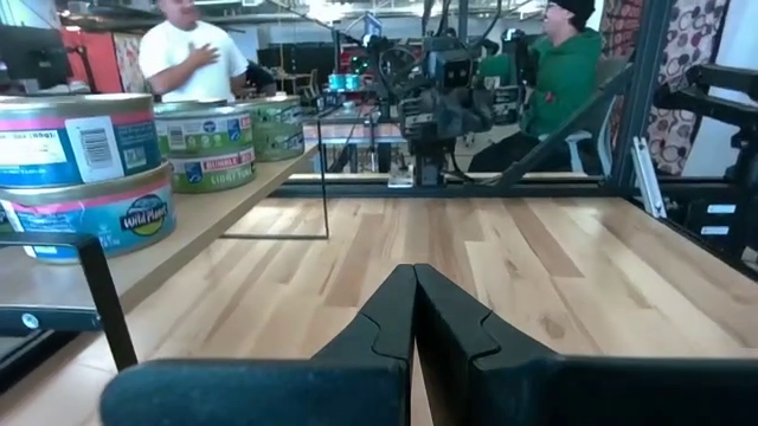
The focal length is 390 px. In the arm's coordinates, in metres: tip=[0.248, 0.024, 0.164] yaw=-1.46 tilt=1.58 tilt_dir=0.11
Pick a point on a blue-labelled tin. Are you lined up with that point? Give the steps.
Blue-labelled tin: pixel (77, 140)
Where the gripper would land if lowered straight down: below the image
Offset right in the image ≈ -0.160 m
Offset up in the image ≈ 0.092 m
Image right, in the arm's axes = (cos(yaw), sin(yaw)) = (cos(-1.46), sin(-1.46)) = (0.111, -0.994)
Image up, in the arm's axes = (-sin(yaw), cos(yaw)) = (0.994, 0.111)
Move = offset right * image right + offset up * image up = -0.160 * (0.111, -0.994) + 0.092 * (0.994, 0.111) = (0.074, 0.169) m
Target = tip + move = (0.248, 0.024) + (0.074, 0.169) = (0.322, 0.193) m
Distance to move = sqrt(0.074^2 + 0.169^2) = 0.184 m
Lined up (within 0.02 m)? 0.184 >= 0.02, so no
